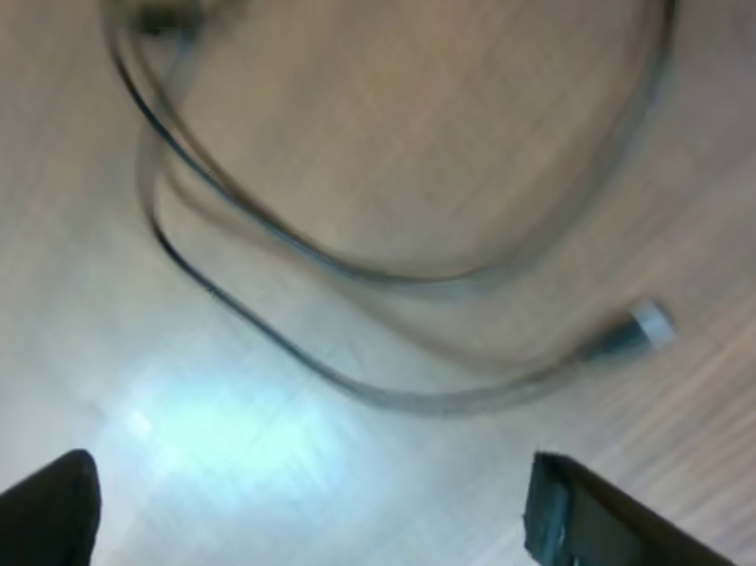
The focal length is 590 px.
How close are the fingertips to the small plug seen at 639,333, distance-wise? I need it in centimeters. Number only. Answer: 14.1
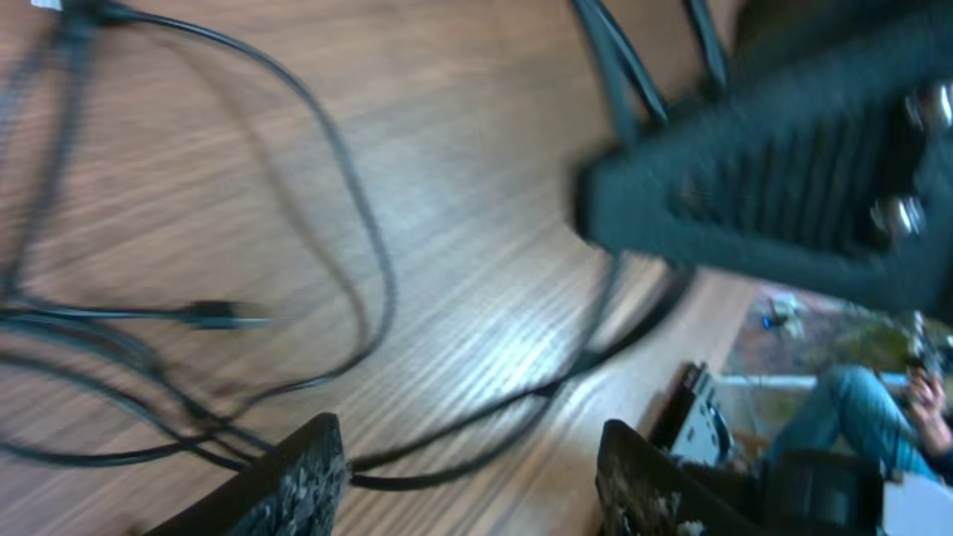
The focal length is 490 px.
How close are the fingertips to the plug seen at 213,313, distance-wise? I need it in centimeters. Number only. Answer: 16.1
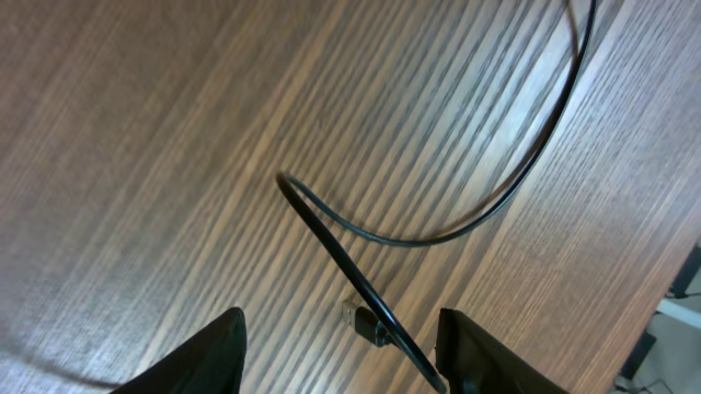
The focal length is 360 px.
How close are the fingertips to the small plug, distance-wise? I need it in centimeters. Number only. Answer: 9.2
